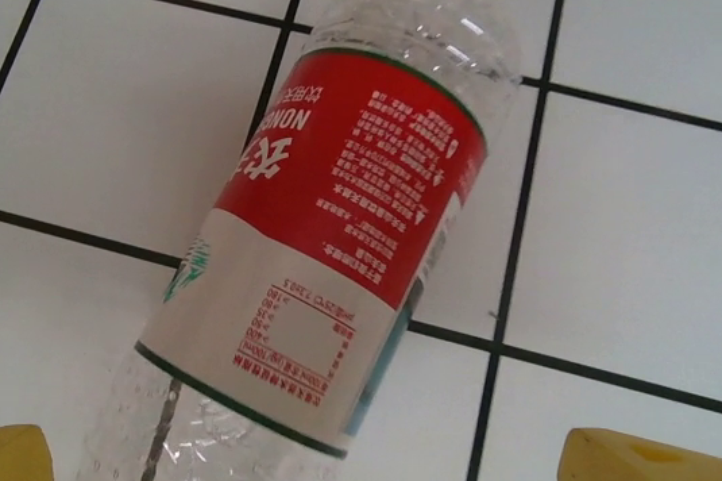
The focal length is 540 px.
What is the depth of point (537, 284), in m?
0.181
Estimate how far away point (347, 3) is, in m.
0.145
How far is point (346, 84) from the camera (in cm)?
13.2
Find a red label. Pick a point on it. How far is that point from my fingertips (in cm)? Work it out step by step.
Where the fingertips would meet: at (305, 453), depth ≈ 9.4 cm
Red label: at (358, 157), depth ≈ 12.6 cm
Forward = object depth - fingertip depth = 12.6 - 9.4 = 3.2 cm
Right of the fingertips ≈ 1.3 cm
Down from the fingertips ≈ -5.8 cm
Distance = sqrt(forward^2 + right^2 + down^2) = sqrt(3.2^2 + 1.3^2 + (-5.8)^2) = 6.8 cm
